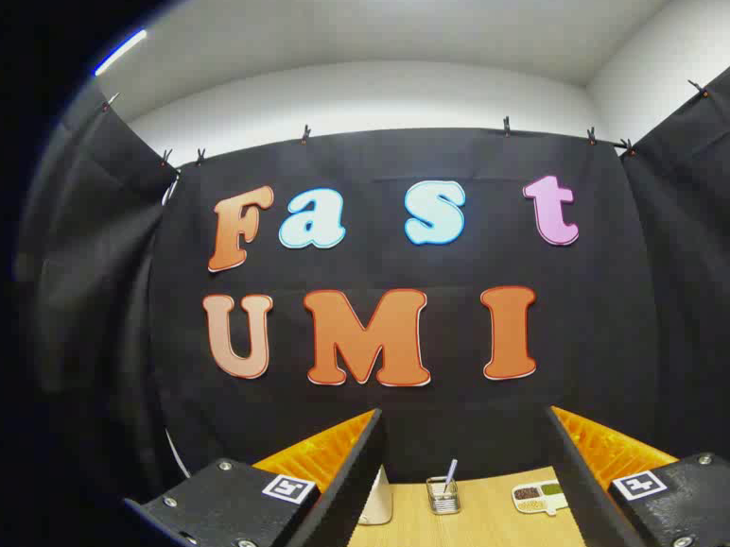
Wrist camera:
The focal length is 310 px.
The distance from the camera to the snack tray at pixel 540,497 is 46.5 cm.
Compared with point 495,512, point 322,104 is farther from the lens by 94.5 cm.
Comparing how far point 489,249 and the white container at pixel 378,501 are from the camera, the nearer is the white container at pixel 378,501.
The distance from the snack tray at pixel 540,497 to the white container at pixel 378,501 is 39.1 cm.
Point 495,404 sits 70.7 cm from the camera.
